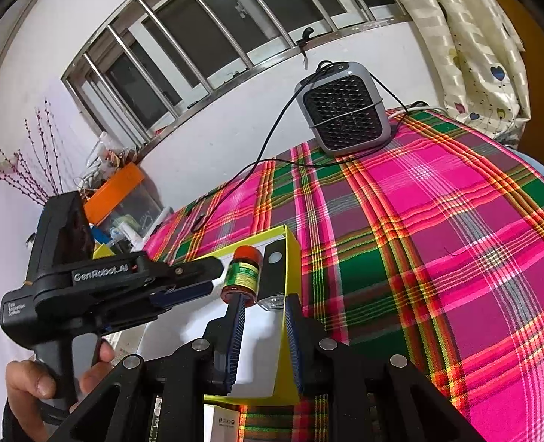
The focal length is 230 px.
What is the distance between the camera and the spot at pixel (326,212)? Use a full sentence.
The depth of the spot at pixel (326,212) is 26 cm.
Does the spot at pixel (308,322) lie farther from the camera than the spot at pixel (423,165)?
no
Distance of the spot at pixel (113,183) relative to the spot at pixel (423,165)? Use a full sentence.
The straight-line distance between the spot at pixel (423,165) and the spot at pixel (113,183) is 75 cm.
How far away from the viewer does the spot at pixel (113,183) sit? Use a full sentence.
The distance between the camera and the spot at pixel (113,183) comes out to 57 cm.
how far is it the spot at pixel (326,212) to the spot at pixel (308,322)
Use a full sentence.
A string stretched from the spot at pixel (326,212) to the spot at pixel (308,322) would measure 18 cm.
The spot at pixel (376,116) is further than the spot at pixel (271,404) by how much? Use a full sentence.
Compared with the spot at pixel (271,404), the spot at pixel (376,116) is farther from the lens by 17 cm.
Tell me how far into the scene the spot at pixel (351,264) sits, measured from the camera. Use a full sentence.
From where the picture was taken, the spot at pixel (351,264) is about 18 cm away.
Between the spot at pixel (376,116) and the spot at pixel (351,264), how far is it? Use a full sentence.
Measured point to point, the spot at pixel (351,264) and the spot at pixel (376,116) are 23 cm apart.
